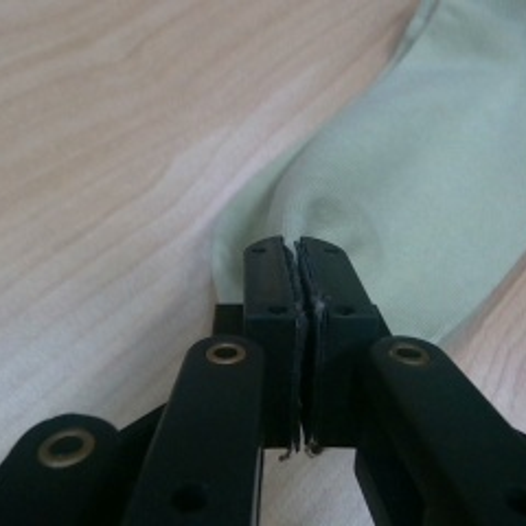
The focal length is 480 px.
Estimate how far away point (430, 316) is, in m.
0.13
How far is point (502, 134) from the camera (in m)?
0.16
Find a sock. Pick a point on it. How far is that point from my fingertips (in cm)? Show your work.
Where the fingertips would meet: at (286, 295), depth ≈ 11.4 cm
Sock: at (459, 154), depth ≈ 15.7 cm
Forward = object depth − fingertip depth = 15.7 − 11.4 = 4.3 cm
Right of the fingertips ≈ 6.1 cm
Down from the fingertips ≈ -4.4 cm
Total distance = √(forward² + right² + down²) = √(4.3² + 6.1² + (-4.4)²) = 8.7 cm
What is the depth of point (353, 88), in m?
0.18
